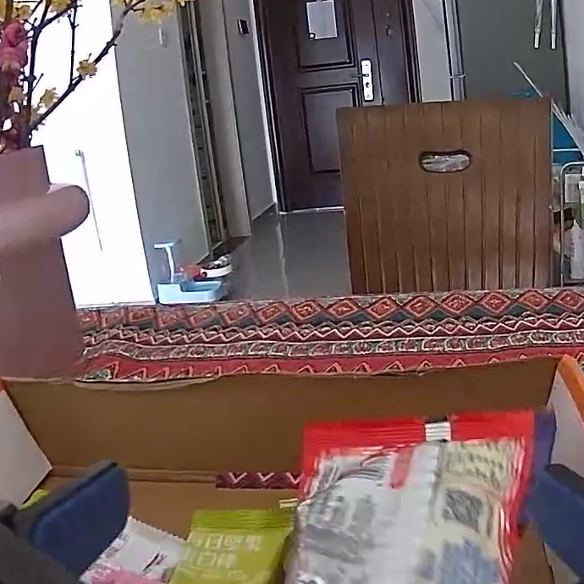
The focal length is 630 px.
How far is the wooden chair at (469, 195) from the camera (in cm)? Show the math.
Real span ≈ 38.1 cm
Opposite edges: (343, 202), (552, 191)
Span in the image = √((552 - 343)² + (202 - 191)²) = 209 px
Distance from the camera = focal length · real span / span in the image = 630 · 38.1 / 209 = 114.8 cm
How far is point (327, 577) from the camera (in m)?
0.174
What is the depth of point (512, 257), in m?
1.094
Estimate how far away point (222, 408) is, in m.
0.332
